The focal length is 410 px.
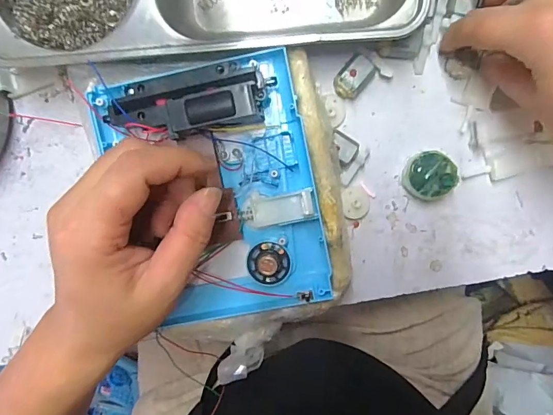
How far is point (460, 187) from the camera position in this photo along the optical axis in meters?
0.30

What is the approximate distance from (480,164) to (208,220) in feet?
0.66

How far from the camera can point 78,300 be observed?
20.2 cm

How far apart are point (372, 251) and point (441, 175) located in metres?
0.07

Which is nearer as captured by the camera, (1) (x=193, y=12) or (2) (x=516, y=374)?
(1) (x=193, y=12)

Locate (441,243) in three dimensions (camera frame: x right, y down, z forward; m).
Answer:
(0.121, 0.026, 0.301)

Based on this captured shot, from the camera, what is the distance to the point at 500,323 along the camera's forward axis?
605 mm

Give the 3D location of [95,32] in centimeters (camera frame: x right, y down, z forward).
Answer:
(-11.7, -11.3, 26.5)

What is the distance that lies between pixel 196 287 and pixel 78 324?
0.284ft

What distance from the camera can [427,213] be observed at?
0.30m

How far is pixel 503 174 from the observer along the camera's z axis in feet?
0.95

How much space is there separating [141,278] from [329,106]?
0.563 ft

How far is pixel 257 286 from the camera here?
27.7 centimetres

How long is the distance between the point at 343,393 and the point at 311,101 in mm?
240

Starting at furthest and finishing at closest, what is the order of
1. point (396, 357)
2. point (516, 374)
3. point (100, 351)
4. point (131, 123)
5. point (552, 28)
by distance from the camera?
point (516, 374) → point (396, 357) → point (131, 123) → point (100, 351) → point (552, 28)

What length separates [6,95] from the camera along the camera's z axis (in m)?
0.30

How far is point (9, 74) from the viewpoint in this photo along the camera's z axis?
0.30m

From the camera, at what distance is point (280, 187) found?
27.5cm

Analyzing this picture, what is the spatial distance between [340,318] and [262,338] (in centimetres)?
11.5

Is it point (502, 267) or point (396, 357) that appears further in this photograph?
point (396, 357)

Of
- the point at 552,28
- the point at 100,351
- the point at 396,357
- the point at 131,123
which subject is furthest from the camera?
the point at 396,357

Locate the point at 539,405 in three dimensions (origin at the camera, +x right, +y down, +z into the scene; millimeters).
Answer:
(266, 200, 415)

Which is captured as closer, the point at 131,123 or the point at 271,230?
the point at 131,123
